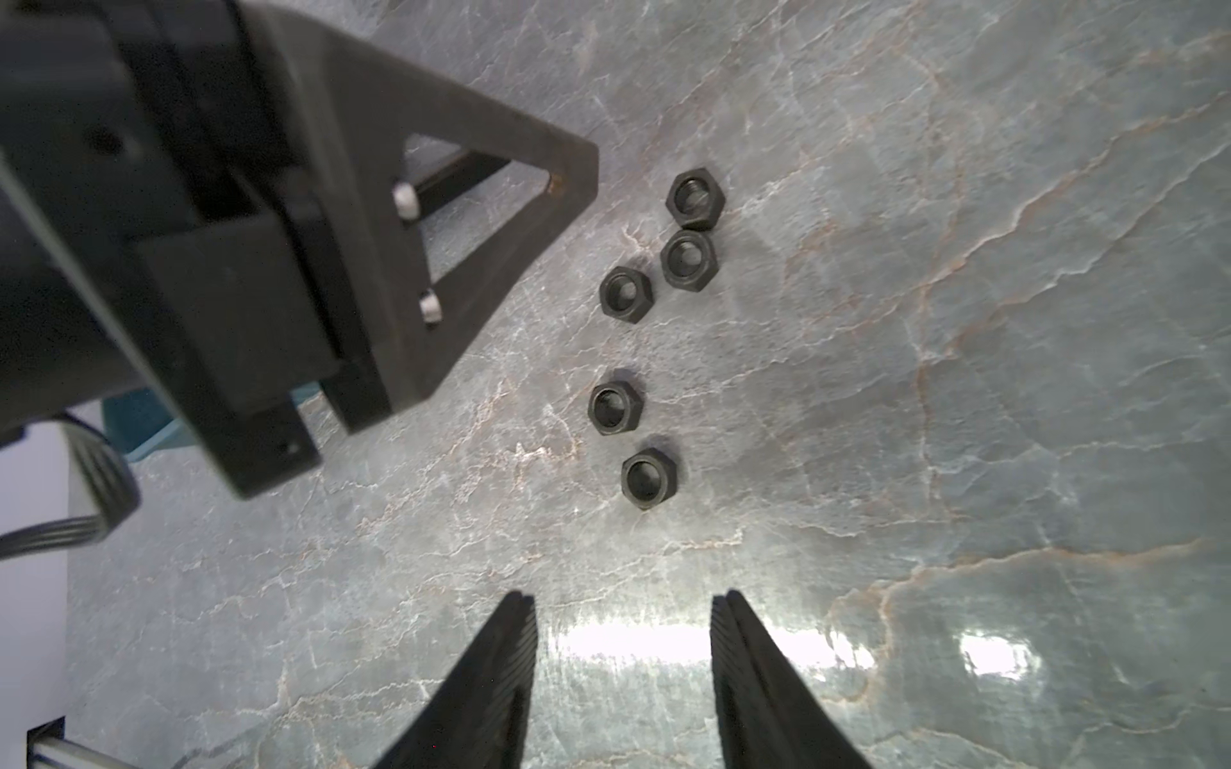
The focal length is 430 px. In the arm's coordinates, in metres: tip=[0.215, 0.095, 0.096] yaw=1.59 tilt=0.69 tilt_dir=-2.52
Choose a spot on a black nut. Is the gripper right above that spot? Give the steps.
Black nut: at (626, 295)
Where the gripper would land: (708, 531)
Gap right in the image ~ -0.035 m
Gap up in the image ~ 0.092 m
Image right, in the arm's axes = (cos(yaw), sin(yaw)) = (cos(1.59), sin(1.59)) = (-0.019, 1.000)
Image up, in the arm's axes = (-sin(yaw), cos(yaw)) = (-1.000, -0.019)
Move = gap right * image right + gap up * image up = -0.035 * (-0.019, 1.000) + 0.092 * (-1.000, -0.019) = (-0.091, -0.037) m
Goal = tip + move = (0.215, 0.095) + (-0.091, -0.037) = (0.124, 0.058) m
Distance to move = sqrt((-0.091)**2 + (-0.037)**2) = 0.098 m
Lined up (within 0.02 m)? 0.098 >= 0.02, so no
